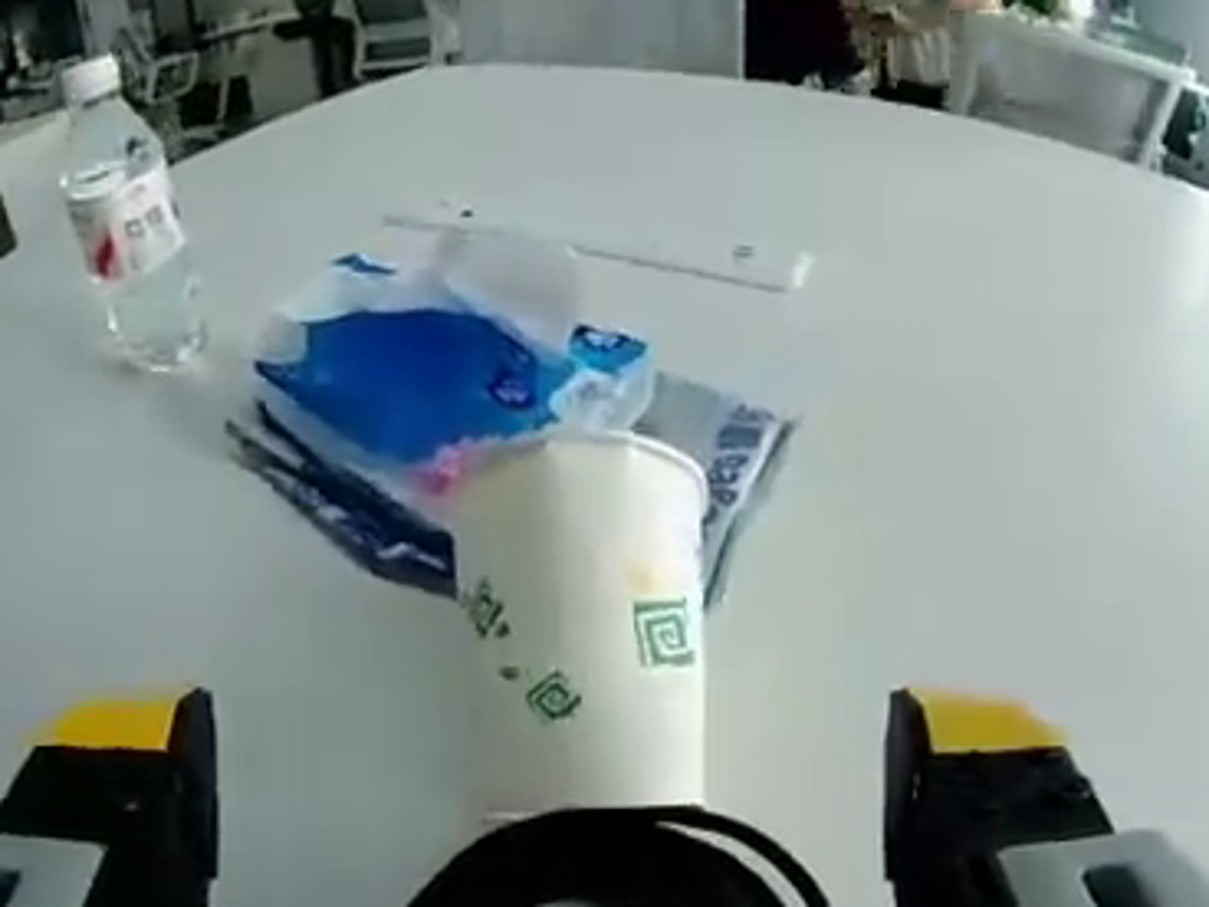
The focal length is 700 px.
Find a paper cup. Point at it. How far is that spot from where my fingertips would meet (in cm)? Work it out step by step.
Where the fingertips would meet: at (586, 672), depth ≈ 12.8 cm
Paper cup: at (583, 524), depth ≈ 14.8 cm
Forward = object depth - fingertip depth = 14.8 - 12.8 = 2.0 cm
Right of the fingertips ≈ 0.1 cm
Down from the fingertips ≈ -2.6 cm
Straight-line distance = √(forward² + right² + down²) = √(2.0² + 0.1² + (-2.6)²) = 3.3 cm
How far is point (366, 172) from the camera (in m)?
0.62
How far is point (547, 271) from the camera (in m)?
0.23
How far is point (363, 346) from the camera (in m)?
0.25
